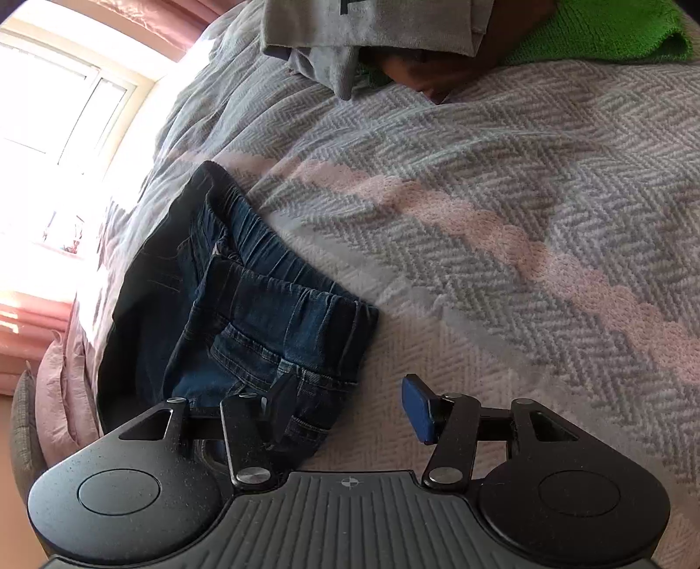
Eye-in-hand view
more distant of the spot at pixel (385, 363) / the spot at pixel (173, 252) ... spot at pixel (173, 252)
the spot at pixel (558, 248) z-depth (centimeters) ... 16.4
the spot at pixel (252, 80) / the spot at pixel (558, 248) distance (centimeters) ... 53.8
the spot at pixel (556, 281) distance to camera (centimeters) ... 16.3
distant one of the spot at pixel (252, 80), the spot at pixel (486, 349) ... spot at pixel (252, 80)
